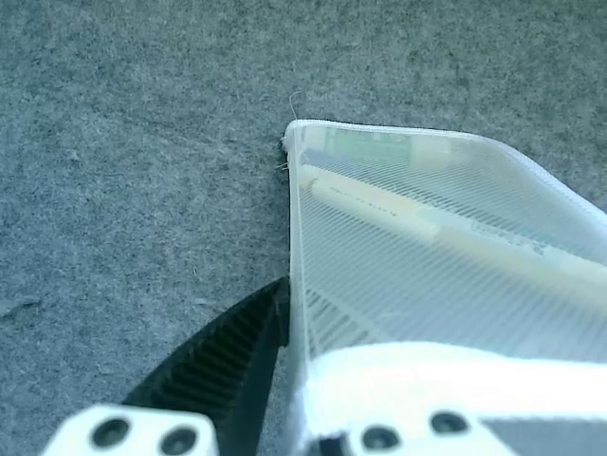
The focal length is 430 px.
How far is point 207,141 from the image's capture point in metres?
0.252

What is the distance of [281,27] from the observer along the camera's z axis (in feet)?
0.809

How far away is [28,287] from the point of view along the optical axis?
261 mm

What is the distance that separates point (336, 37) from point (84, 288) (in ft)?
0.689

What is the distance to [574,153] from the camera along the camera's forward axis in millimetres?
250

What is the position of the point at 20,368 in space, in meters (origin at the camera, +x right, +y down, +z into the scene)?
(-0.174, 0.087, 0.265)

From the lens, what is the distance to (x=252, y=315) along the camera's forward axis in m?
0.119

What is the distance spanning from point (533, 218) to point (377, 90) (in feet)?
0.357

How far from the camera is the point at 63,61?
250mm

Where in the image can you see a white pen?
(398, 214)

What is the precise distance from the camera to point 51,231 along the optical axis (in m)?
0.258

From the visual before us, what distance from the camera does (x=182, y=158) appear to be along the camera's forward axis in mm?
253

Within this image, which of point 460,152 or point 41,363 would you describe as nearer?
point 460,152

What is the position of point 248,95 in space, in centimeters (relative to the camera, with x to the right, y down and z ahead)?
(-3.1, -7.6, 25.0)

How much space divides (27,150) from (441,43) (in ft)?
0.818

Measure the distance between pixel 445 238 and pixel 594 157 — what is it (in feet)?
0.449
